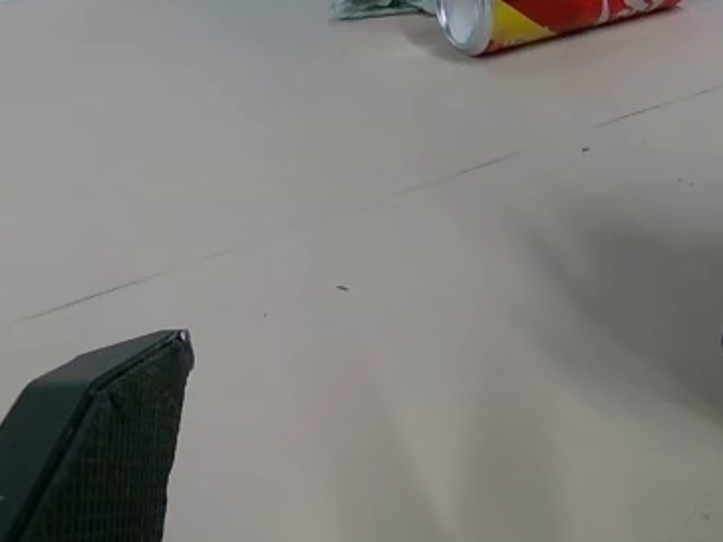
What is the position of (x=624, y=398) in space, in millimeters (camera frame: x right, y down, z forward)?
(70, 34, 204)

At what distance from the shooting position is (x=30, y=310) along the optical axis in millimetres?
252

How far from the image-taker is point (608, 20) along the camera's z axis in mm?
414

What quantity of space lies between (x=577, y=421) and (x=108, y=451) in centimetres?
14.9

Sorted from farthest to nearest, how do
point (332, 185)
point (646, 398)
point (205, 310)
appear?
point (332, 185), point (205, 310), point (646, 398)

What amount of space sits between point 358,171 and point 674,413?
160mm

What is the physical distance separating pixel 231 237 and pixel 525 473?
0.463 ft

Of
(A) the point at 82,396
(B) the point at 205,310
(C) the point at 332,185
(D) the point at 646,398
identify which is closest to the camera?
(A) the point at 82,396

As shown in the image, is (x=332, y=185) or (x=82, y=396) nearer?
(x=82, y=396)

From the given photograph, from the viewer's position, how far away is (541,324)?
0.758 ft

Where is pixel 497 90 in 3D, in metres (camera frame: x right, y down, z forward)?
(0.064, -0.084, 0.366)

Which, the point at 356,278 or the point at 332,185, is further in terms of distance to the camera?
the point at 332,185

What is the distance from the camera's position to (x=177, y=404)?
0.326ft

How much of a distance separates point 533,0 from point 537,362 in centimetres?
22.7

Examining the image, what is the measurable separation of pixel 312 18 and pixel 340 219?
220 mm

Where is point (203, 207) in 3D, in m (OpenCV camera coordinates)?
(-0.059, -0.024, 0.299)

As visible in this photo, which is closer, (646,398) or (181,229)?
(646,398)

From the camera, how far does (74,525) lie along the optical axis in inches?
2.61

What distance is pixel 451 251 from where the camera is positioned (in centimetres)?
26.4

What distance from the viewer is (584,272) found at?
0.817 feet

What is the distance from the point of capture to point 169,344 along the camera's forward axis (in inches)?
3.82

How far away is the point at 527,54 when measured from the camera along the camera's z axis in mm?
397
